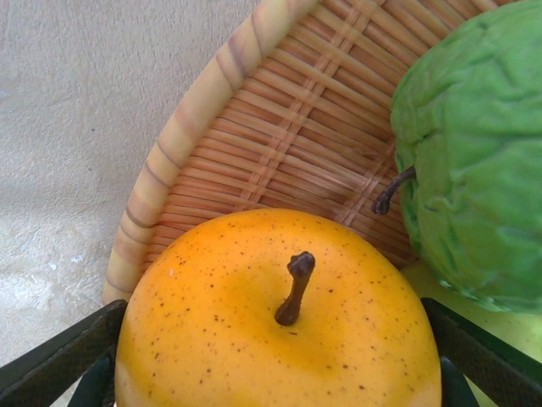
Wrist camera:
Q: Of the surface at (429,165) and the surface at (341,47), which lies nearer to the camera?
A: The surface at (429,165)
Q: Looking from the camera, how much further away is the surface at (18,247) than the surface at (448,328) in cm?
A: Roughly 4.0 centimetres
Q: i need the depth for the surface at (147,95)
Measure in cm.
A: Roughly 10.7 centimetres
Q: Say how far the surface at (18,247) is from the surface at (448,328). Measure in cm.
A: Roughly 14.0 centimetres
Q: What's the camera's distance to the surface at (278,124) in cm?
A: Roughly 9.8 centimetres
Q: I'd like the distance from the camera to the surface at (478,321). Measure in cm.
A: Roughly 9.0 centimetres
